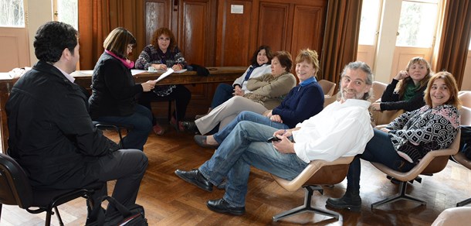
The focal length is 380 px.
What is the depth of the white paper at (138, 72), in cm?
387.7
